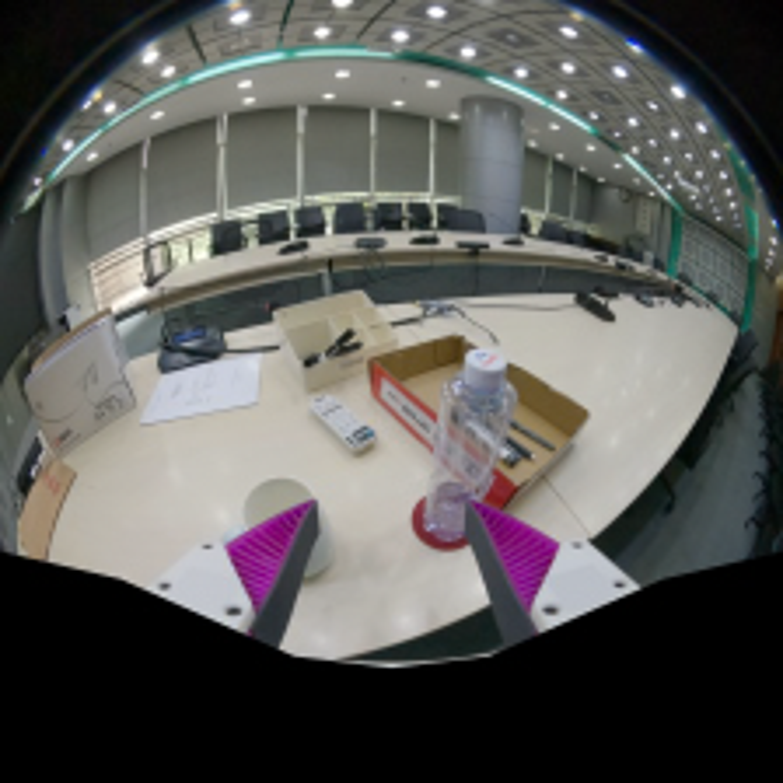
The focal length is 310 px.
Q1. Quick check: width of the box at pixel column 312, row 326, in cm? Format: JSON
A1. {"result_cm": 21.7}

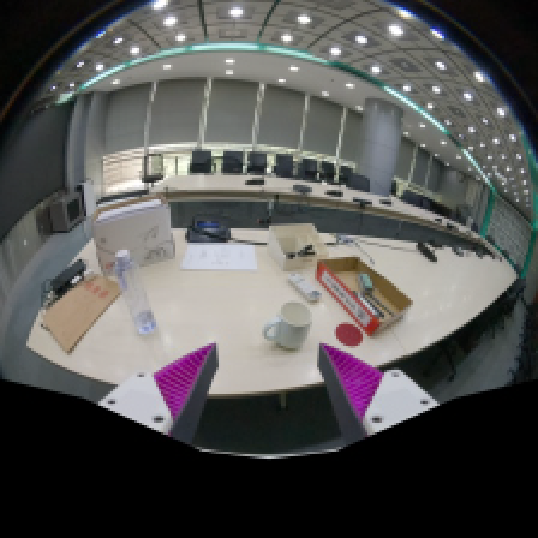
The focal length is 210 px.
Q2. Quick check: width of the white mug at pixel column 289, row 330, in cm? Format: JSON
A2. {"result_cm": 10.6}

